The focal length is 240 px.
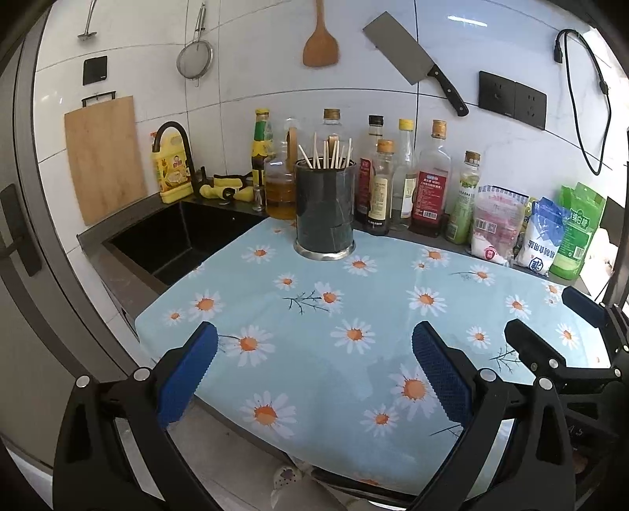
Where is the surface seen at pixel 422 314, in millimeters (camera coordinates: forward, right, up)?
(313, 154, -83)

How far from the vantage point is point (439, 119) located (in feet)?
1.34

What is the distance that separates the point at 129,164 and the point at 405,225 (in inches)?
32.40

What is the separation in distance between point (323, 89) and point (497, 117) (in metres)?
0.41

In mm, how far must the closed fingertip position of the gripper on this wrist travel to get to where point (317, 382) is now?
146

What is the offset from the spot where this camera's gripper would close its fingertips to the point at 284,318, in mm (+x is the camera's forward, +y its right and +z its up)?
(184, -39, -48)

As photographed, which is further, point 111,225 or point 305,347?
point 111,225

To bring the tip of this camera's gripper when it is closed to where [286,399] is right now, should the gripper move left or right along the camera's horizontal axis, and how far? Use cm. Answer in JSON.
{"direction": "left", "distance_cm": 2.8}

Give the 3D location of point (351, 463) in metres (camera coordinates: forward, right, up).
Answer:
(0.158, 0.035, -0.188)

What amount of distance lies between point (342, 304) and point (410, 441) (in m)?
0.21

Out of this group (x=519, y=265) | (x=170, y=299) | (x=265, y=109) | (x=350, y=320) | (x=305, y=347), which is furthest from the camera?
(x=265, y=109)

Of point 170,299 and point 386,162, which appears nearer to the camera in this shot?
point 170,299

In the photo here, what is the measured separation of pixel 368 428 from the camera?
0.19m

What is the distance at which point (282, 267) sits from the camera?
1.349ft

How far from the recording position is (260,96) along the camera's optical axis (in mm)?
564

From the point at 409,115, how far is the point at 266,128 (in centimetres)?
35.5

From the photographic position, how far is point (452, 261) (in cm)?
41.6

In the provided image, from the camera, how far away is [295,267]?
1.349 ft

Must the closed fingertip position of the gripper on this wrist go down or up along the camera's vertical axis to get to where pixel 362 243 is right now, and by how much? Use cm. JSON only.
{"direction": "up", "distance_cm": 6.0}

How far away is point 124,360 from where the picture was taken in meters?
0.69

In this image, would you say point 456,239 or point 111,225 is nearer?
point 456,239

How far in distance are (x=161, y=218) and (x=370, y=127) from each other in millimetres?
681

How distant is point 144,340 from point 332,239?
1.145 feet

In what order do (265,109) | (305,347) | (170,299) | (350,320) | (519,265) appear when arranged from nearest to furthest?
(305,347) < (350,320) < (170,299) < (519,265) < (265,109)

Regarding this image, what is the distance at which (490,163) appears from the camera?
39.8 centimetres

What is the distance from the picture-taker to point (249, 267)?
1.357 ft

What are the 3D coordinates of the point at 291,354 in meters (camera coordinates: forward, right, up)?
(0.267, -0.026, -0.115)
